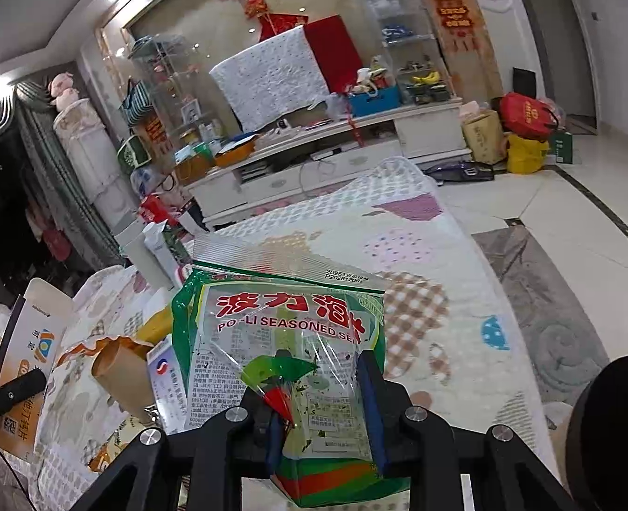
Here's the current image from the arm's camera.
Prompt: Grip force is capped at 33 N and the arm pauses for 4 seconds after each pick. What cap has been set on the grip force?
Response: 33 N

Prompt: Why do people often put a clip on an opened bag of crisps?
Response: It keeps moist air out so the crisps stay crunchy for longer.

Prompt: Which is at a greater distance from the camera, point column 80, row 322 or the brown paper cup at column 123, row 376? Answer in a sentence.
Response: It's point column 80, row 322.

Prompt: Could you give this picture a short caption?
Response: A black gripper holds up a snack packet over a patterned tablecloth in a cluttered living room.

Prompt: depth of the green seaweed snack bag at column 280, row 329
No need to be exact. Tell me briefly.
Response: Somewhere near 12 cm.

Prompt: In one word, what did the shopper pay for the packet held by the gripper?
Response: Unknown

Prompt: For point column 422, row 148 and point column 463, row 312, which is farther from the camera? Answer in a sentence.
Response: The more distant is point column 422, row 148.

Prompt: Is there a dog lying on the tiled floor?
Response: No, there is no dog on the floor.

